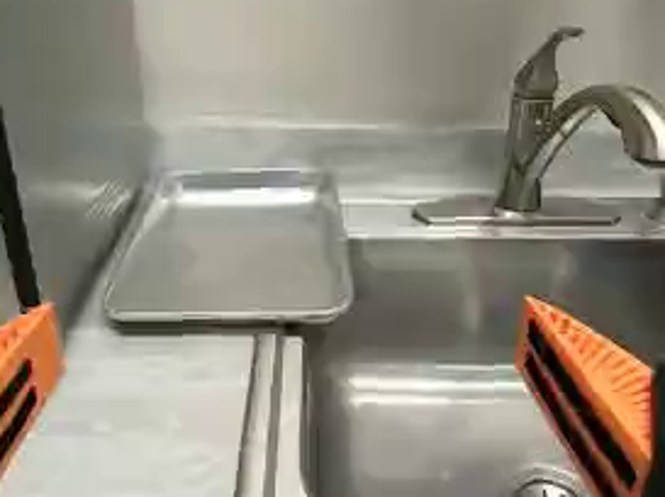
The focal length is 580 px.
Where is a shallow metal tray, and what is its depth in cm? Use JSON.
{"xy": [230, 244], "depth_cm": 67.3}
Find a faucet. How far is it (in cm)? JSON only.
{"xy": [658, 144], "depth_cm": 48.4}
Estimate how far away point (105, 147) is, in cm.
60.8
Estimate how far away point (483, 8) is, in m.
0.746
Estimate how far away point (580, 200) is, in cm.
76.3
